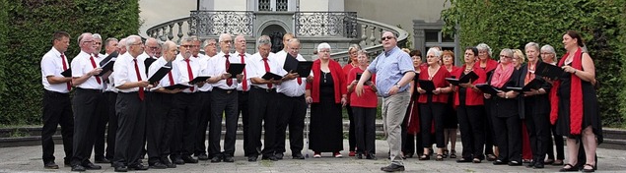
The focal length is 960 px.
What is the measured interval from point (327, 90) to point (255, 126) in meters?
1.21

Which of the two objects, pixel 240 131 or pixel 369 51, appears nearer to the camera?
pixel 240 131

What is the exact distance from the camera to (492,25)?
1614 cm

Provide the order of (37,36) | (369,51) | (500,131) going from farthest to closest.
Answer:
(369,51), (37,36), (500,131)

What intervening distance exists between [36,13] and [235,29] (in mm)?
9421

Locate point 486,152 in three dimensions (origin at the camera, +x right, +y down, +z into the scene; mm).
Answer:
(2389, 916, 13202)

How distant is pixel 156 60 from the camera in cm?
1161

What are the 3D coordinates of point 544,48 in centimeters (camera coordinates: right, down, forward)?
(283, -46, 1171)

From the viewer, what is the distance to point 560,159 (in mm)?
12233

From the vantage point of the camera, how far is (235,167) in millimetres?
11774

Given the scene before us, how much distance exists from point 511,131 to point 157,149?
4448 millimetres

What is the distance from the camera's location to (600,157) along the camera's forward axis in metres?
13.4

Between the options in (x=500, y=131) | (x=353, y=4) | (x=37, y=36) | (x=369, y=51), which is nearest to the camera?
(x=500, y=131)

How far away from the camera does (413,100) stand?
1341cm

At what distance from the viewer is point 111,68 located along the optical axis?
37.6 ft

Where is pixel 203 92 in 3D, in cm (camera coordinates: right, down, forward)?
(-146, 9, 1277)

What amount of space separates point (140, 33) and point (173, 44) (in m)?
10.8

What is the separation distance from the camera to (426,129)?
13.1 metres

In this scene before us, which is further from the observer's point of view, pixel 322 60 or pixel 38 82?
pixel 38 82

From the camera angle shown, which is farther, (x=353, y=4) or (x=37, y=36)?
(x=353, y=4)

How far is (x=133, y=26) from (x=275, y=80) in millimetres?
5579

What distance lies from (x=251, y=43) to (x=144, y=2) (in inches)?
190

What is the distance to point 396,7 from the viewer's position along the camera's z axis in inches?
1188
